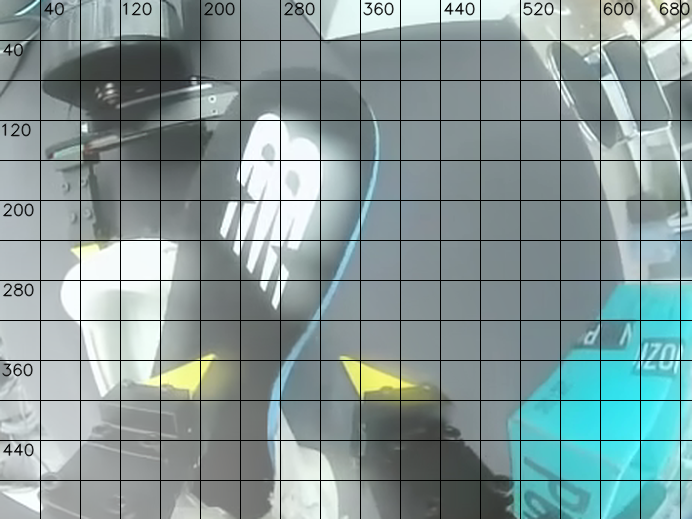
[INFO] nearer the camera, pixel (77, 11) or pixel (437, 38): pixel (77, 11)
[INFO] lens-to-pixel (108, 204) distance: 182 millimeters
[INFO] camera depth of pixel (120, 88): 101 millimeters
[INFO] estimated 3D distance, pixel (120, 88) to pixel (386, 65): 225 millimeters
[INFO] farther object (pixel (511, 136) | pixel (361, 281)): pixel (511, 136)
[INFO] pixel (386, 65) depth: 249 millimeters
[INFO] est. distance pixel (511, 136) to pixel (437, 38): 127 millimeters
